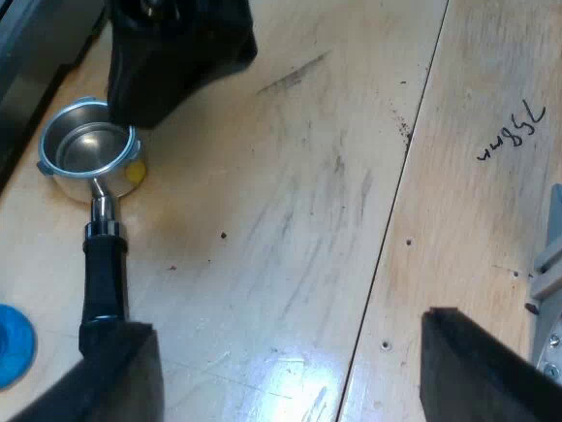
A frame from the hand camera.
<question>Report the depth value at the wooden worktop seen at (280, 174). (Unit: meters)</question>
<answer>Around 0.405 m.</answer>
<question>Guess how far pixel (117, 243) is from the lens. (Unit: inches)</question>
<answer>Around 14.0 in.</answer>
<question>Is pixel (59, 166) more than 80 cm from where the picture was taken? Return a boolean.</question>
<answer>False</answer>
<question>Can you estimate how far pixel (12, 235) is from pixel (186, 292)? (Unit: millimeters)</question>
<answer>Around 119 mm.</answer>
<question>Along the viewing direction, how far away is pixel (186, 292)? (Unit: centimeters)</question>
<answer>Around 36.5 cm.</answer>
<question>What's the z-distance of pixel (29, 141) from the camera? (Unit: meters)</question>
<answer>Around 0.405 m.</answer>
